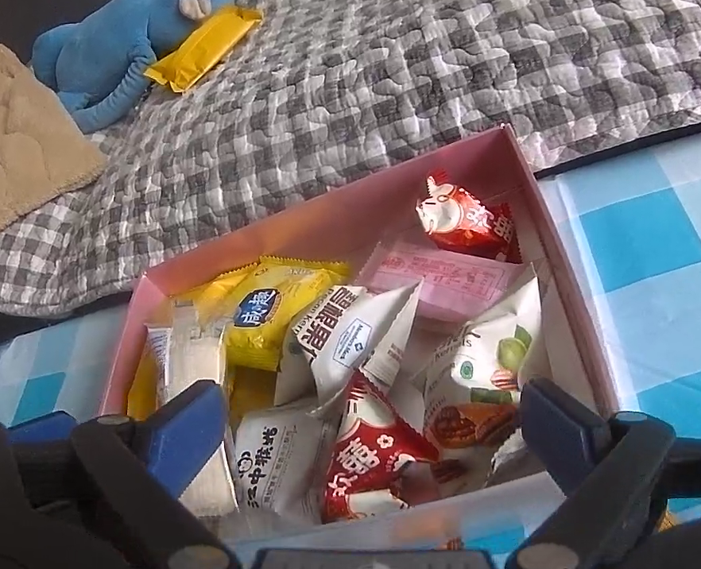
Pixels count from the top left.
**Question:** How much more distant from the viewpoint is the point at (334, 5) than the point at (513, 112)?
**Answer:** By about 20.3 cm.

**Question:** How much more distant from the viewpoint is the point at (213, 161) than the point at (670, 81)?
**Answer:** By about 13.7 cm.

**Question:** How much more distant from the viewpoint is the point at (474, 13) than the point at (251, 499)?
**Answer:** By about 9.5 cm.

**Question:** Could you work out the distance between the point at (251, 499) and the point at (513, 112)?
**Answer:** 24.9 cm or so.

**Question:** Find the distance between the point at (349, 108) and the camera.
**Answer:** It's about 37.4 cm away.

